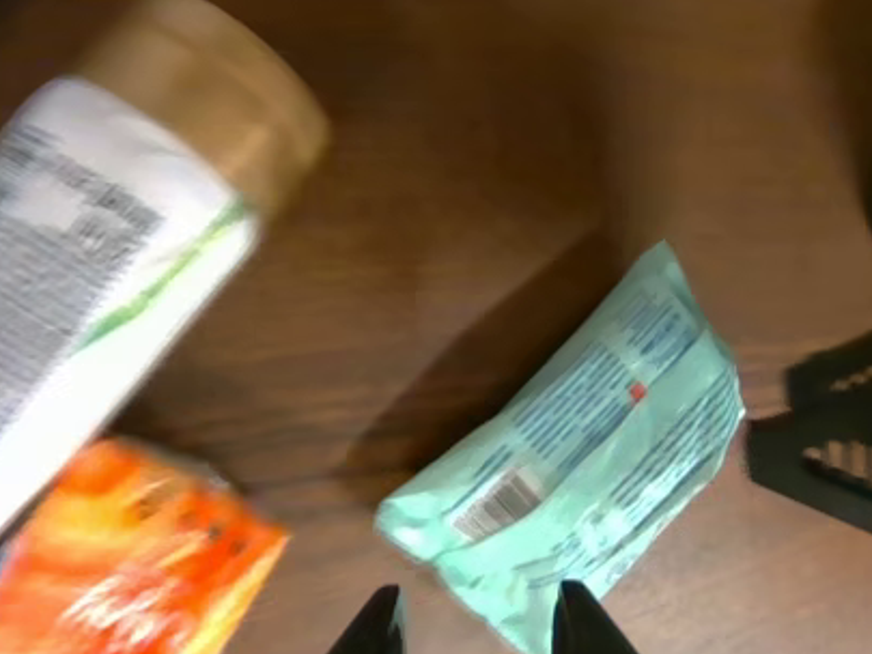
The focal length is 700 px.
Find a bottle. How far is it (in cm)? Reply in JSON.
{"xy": [76, 252], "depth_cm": 13.0}
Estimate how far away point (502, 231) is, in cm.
22.9
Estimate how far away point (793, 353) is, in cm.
30.8
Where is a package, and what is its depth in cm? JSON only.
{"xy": [143, 553], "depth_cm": 15.9}
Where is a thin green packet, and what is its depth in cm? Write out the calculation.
Position in the image: (539, 508)
Endpoints: (454, 594), (702, 317)
Size in pixels = sqrt((702 - 454)**2 + (594 - 317)**2) = 372 px
Real size ~ 12.2 cm
Depth = focal length * real size / size in pixels = 700 * 12.2 / 372 = 23.0 cm
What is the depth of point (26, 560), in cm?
14.7
